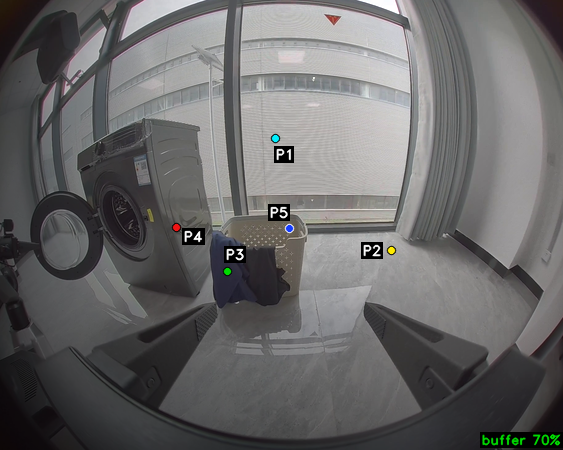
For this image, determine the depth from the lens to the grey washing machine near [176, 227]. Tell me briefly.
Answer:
Around 613 millimetres.
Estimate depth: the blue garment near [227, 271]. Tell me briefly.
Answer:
Roughly 589 millimetres.
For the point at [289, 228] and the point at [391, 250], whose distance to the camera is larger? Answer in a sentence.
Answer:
That's the point at [391, 250].
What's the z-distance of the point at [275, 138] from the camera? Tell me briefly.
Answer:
Roughly 1109 millimetres.
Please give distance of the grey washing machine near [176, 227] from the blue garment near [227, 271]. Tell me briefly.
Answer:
Best guess: 294 millimetres.
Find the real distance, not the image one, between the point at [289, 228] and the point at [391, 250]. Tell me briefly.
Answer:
Approximately 847 millimetres.
